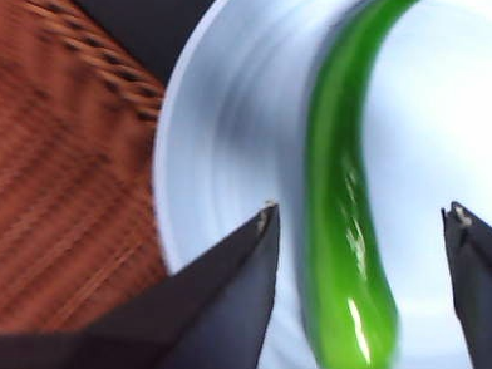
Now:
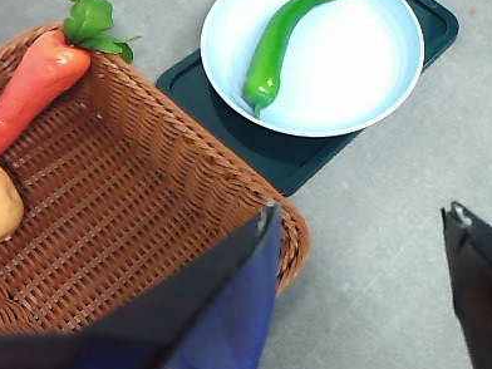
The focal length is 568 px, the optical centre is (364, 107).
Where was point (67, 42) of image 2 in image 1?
out of view
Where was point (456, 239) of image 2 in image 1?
on the gripper
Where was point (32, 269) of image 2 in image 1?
out of view
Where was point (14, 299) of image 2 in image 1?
out of view
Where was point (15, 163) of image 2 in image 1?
out of view
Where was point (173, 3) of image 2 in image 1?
out of view
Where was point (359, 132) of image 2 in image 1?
hidden
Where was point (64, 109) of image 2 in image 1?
out of view
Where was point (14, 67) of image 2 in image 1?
out of view
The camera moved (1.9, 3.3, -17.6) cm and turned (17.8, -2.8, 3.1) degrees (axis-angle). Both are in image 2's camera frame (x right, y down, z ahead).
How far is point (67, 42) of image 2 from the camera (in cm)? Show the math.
Same point in image 1: out of view, so can't triangulate
Estimated depth ≈ 43.2 cm
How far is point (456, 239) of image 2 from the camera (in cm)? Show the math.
Same point in image 1: it moves with the camera, so can't triangulate
Estimated depth ≈ 11.8 cm
